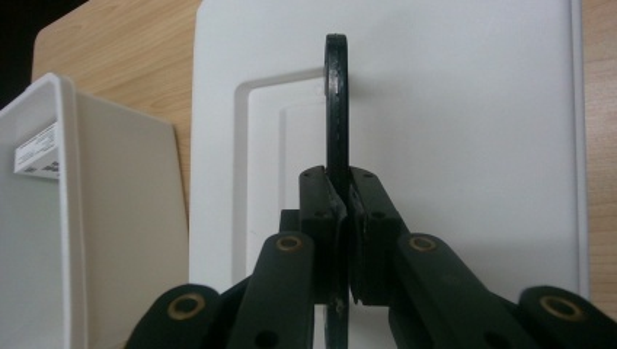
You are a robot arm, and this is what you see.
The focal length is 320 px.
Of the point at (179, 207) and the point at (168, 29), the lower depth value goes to the point at (179, 207).
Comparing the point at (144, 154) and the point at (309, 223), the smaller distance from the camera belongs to the point at (309, 223).
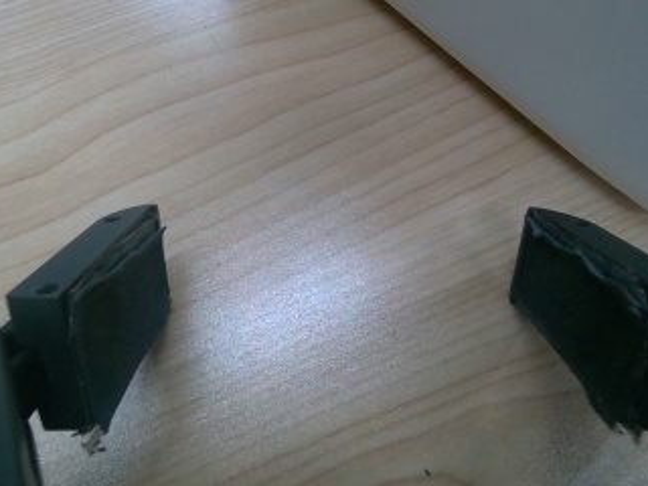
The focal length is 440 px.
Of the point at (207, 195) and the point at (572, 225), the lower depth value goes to the point at (572, 225).
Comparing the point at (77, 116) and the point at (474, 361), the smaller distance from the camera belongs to the point at (474, 361).
